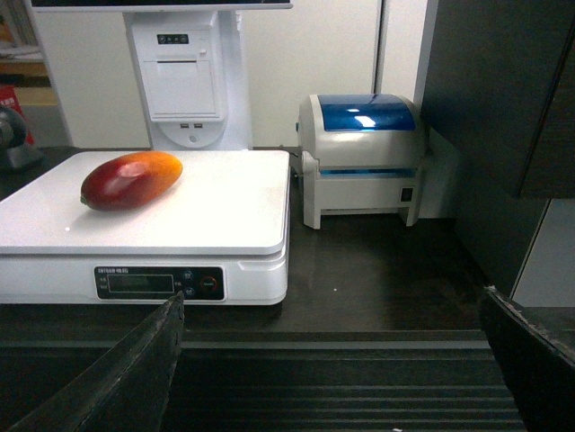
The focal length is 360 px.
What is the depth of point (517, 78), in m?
0.276
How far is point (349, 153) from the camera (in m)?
0.487
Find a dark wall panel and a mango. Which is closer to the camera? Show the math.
Dark wall panel: at (503, 135), depth ≈ 29.6 cm
Mango: at (130, 178), depth ≈ 39.1 cm
Compare the depths: 29.6 < 39.1
Answer: dark wall panel
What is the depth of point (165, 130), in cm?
64.3
